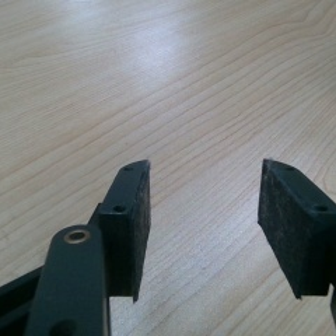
> Between the spot at pixel column 210, row 206 and the spot at pixel column 218, row 23, what's closest to the camera?
the spot at pixel column 210, row 206
> Between the spot at pixel column 325, row 45 and the spot at pixel column 117, row 162, what's closest to the camera?
the spot at pixel column 117, row 162
> Between the spot at pixel column 141, row 96 and the spot at pixel column 21, row 25, what's closest to the camera?
the spot at pixel column 141, row 96
